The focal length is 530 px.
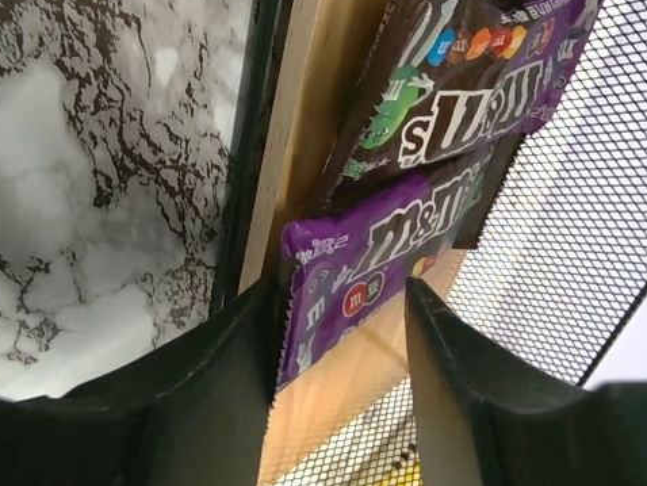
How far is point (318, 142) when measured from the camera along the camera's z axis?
13.1 cm

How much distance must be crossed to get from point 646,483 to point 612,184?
1.322ft

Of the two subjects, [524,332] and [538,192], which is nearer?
[538,192]

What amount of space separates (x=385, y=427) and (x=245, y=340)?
351 mm

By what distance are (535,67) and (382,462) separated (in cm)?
37.5

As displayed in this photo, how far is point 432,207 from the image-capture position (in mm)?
168

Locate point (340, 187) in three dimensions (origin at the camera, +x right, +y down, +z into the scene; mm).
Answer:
(4, -14, 133)

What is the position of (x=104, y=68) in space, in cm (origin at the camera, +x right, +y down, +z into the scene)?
(-4.1, -3.3, 10.0)

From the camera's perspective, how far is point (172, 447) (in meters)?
0.071

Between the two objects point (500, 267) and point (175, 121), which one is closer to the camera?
point (175, 121)

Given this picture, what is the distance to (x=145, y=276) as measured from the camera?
5.45 inches

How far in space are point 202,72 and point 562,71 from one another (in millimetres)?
132

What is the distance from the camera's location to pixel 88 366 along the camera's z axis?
142mm

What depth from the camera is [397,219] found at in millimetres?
154

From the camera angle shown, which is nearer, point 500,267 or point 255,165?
point 255,165

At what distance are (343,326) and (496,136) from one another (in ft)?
0.262

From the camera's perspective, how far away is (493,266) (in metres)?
0.408

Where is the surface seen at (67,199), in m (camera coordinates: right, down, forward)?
(-0.052, -0.009, 0.110)

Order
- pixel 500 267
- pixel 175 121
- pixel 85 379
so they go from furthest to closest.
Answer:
pixel 500 267 → pixel 85 379 → pixel 175 121

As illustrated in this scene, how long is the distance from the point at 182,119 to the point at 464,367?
0.080 m

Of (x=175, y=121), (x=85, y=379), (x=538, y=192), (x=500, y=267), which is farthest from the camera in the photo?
(x=500, y=267)

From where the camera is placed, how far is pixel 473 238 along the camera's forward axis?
0.748 ft

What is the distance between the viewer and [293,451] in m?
0.242
